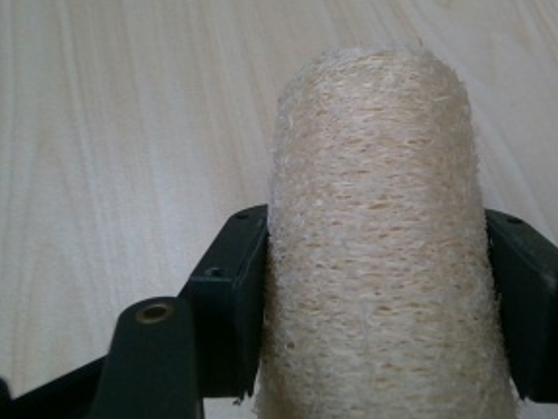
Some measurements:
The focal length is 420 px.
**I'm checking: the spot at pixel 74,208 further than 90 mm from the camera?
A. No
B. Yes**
B

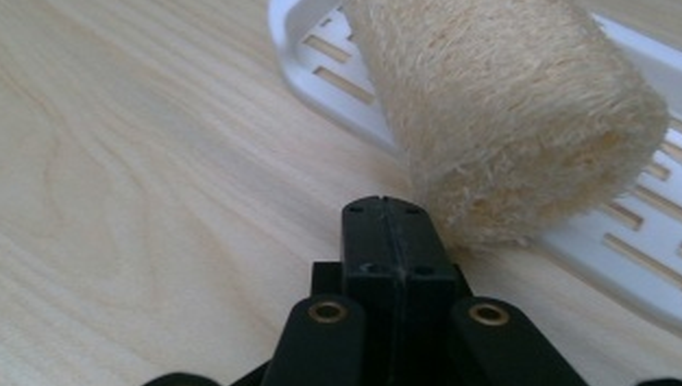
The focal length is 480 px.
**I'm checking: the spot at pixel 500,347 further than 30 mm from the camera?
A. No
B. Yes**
B

